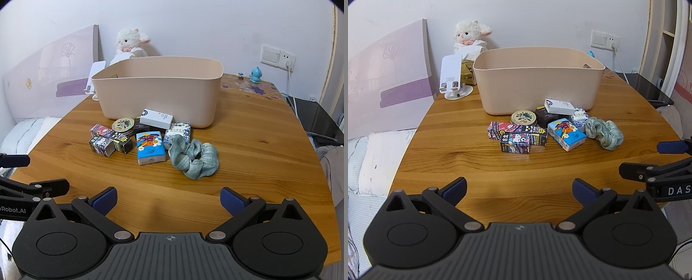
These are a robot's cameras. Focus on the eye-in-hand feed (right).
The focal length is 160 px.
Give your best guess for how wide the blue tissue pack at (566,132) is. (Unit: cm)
Around 6.8 centimeters, I'd say.
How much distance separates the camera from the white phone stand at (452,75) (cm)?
40.1 centimeters from the camera.
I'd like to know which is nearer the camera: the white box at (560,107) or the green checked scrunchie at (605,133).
The green checked scrunchie is nearer the lens.
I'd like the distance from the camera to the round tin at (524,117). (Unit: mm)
Close to 327 millimeters.
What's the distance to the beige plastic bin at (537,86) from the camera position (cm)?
It's roughly 30.3 centimeters from the lens.
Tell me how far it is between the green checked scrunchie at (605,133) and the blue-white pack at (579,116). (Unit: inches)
Somewhere around 3.2 inches.
